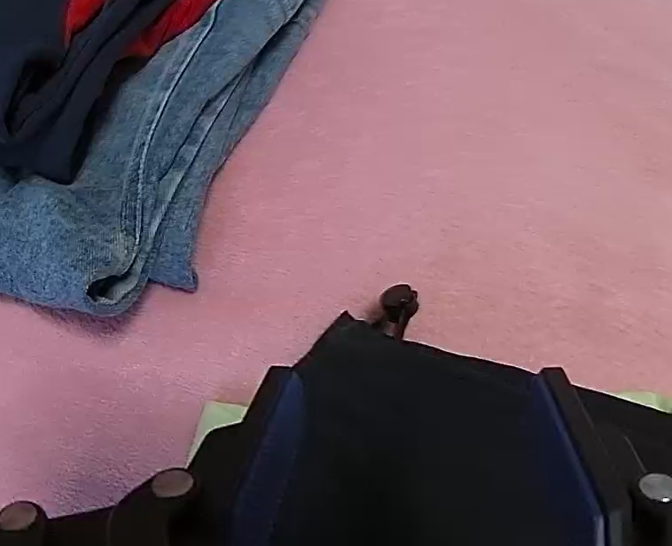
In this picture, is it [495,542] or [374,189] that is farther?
[374,189]

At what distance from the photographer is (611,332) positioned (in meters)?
0.24

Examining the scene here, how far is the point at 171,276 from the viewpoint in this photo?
0.749ft

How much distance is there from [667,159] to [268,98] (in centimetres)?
24.4

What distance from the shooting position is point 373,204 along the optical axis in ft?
0.85

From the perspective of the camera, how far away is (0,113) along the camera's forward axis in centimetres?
18.1

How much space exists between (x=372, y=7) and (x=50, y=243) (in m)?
0.24

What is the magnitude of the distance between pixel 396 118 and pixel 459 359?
0.441 feet

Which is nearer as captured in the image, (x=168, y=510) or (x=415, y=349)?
(x=168, y=510)

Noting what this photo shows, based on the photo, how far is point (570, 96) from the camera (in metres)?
0.30

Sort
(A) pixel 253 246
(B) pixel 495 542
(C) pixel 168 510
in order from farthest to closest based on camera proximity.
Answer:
(A) pixel 253 246 → (B) pixel 495 542 → (C) pixel 168 510

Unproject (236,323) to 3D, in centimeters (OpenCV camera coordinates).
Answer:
(-4.3, 2.2, 23.1)

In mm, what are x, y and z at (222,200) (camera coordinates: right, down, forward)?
(-54, -33, 253)

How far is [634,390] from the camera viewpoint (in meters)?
0.23

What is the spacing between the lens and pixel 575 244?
0.854ft

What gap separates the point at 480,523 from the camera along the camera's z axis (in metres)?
0.18

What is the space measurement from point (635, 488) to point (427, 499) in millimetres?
127

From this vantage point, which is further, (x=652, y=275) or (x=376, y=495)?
(x=652, y=275)

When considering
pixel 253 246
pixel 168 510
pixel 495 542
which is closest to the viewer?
pixel 168 510

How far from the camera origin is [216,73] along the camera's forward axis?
249mm

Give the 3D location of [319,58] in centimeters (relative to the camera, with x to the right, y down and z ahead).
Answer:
(-1.1, -12.1, 29.3)

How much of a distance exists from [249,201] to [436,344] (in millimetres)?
108
